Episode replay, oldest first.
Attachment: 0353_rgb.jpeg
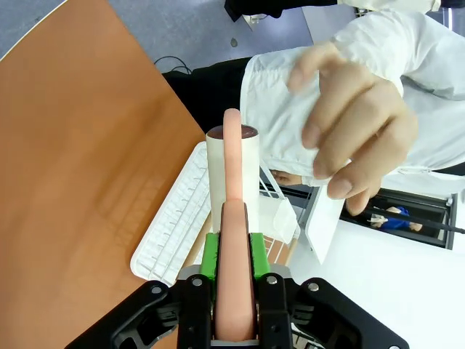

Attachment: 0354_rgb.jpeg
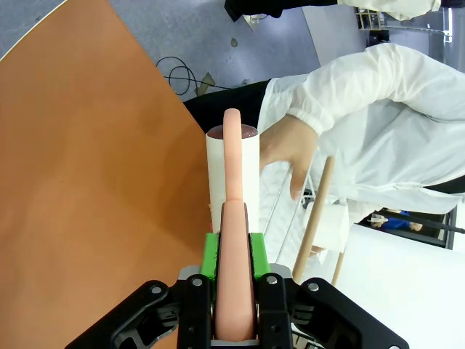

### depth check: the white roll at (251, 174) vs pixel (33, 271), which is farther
Pixel (33, 271).

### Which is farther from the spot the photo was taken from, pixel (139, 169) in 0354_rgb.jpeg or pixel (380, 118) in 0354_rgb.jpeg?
Pixel (380, 118) in 0354_rgb.jpeg.

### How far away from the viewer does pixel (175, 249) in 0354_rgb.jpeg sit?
54.9 centimeters.

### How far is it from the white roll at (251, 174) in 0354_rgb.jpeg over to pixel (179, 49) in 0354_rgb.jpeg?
143.6 centimeters.

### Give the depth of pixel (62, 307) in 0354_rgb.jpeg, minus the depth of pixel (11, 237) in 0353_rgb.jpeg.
7.1 centimeters.

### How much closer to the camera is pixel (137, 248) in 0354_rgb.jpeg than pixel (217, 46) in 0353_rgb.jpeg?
114.2 centimeters.

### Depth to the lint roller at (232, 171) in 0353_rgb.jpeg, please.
16.0 centimeters.

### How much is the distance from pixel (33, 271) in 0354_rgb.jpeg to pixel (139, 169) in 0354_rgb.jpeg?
25.3 centimeters.

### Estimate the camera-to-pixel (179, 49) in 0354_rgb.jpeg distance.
137.2 centimeters.

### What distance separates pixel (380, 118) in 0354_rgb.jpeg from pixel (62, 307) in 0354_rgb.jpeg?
76.8 centimeters.

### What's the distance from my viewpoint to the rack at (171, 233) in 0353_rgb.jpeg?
52.2 centimeters.

